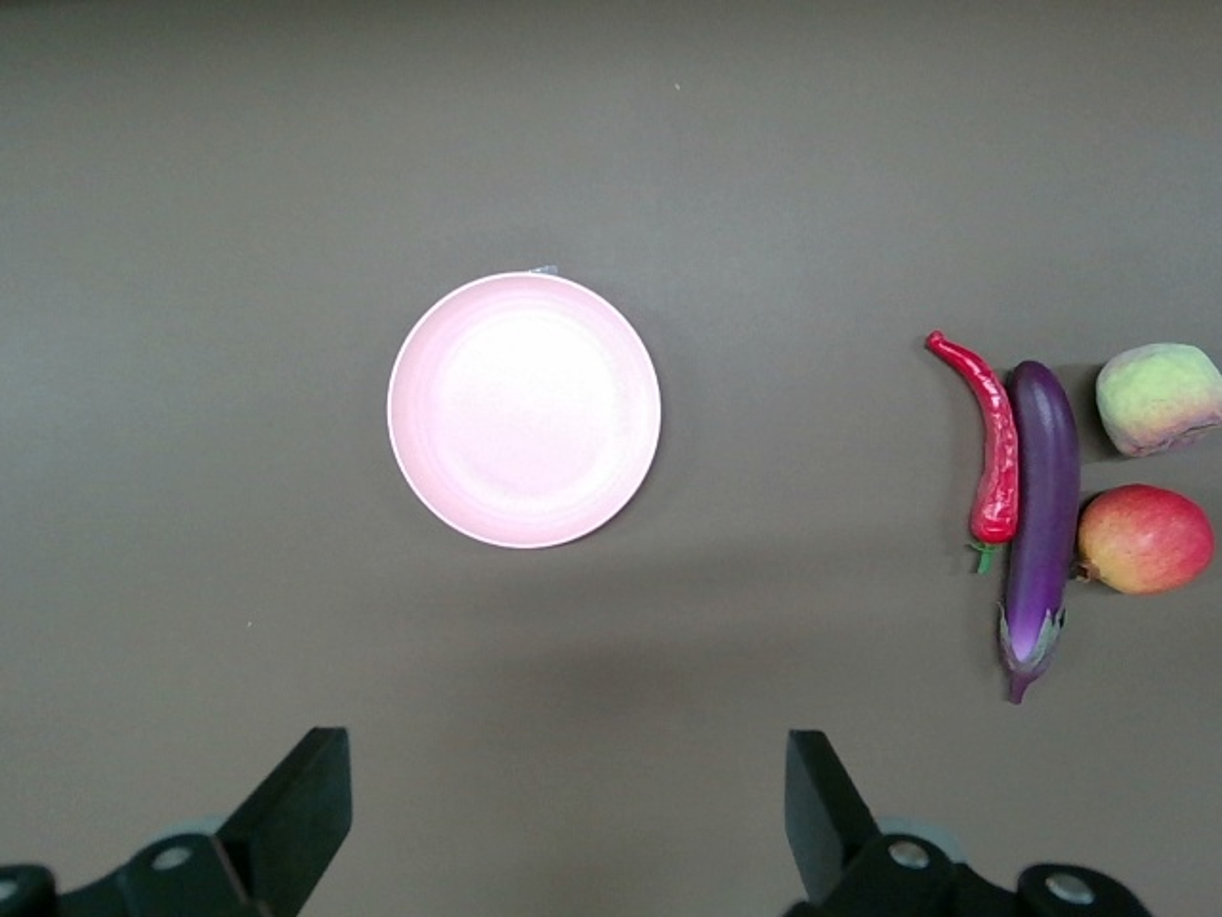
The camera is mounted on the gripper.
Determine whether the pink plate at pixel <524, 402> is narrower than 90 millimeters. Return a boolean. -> false
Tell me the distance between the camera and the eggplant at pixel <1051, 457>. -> About 509 millimeters.
